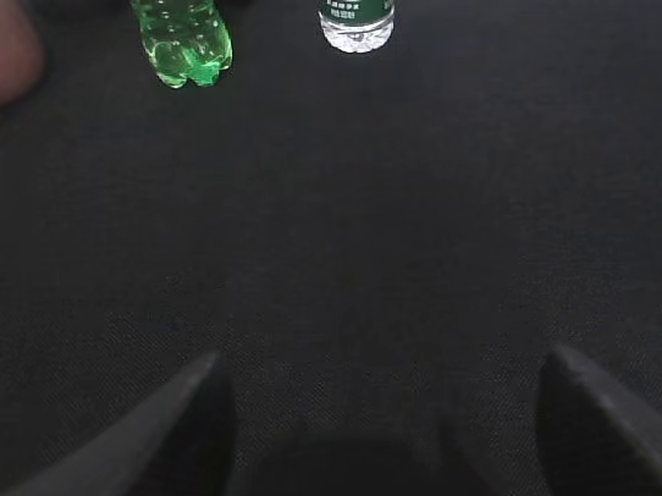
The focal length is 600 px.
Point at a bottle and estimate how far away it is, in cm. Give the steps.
Location: (186, 37)
Endpoints: (143, 43), (231, 43)
Size in the image = 231 - 143 = 88 px
Actual size ~ 5.5 cm
Depth = focal length * actual size / size in the image = 600 * 5.5 / 88 = 37.5 cm
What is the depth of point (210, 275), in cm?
32.0
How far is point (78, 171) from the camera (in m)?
0.371
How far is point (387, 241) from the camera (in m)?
0.331
